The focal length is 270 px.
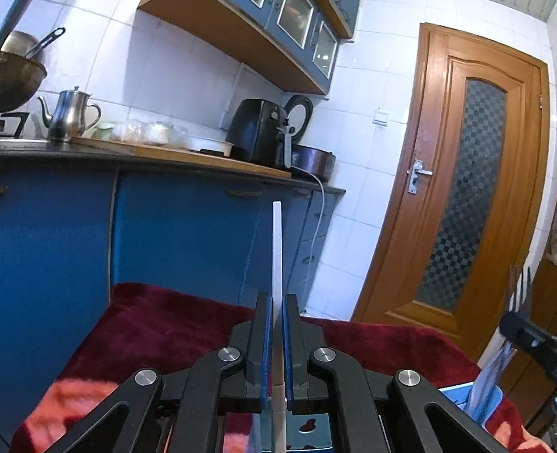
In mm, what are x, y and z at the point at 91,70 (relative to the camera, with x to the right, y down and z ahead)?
(-604, -506, 606)

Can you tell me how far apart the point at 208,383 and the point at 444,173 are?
143.6 centimetres

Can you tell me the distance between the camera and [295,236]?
1.126 meters

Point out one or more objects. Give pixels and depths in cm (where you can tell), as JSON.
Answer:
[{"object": "blue holder", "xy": [307, 452], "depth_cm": 12.7}, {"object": "dark red cloth", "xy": [163, 325], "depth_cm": 30.3}, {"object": "white utensil handle", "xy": [277, 255]}, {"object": "air fryer", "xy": [257, 130], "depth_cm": 101.6}, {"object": "kettle", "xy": [67, 115], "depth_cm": 53.6}, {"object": "wooden door", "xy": [460, 176], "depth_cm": 113.4}]

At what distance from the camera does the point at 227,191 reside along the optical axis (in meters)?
0.654

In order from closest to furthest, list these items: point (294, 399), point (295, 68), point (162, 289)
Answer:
1. point (294, 399)
2. point (162, 289)
3. point (295, 68)

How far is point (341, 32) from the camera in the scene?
126.7cm

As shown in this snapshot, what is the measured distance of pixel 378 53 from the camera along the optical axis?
1.272 m

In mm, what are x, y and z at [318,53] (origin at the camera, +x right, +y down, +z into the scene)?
(204, -900, 1185)

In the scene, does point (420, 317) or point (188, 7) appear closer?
point (188, 7)

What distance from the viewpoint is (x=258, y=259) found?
2.979ft

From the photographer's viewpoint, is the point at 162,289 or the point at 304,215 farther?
the point at 304,215

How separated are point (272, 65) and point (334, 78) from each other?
1.533 ft

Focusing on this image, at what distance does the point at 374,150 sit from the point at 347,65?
55.9 cm

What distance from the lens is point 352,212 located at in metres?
1.444

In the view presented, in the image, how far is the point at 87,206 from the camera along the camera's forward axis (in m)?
0.352

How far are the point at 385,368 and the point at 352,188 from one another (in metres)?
1.217

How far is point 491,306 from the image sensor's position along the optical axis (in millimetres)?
1073
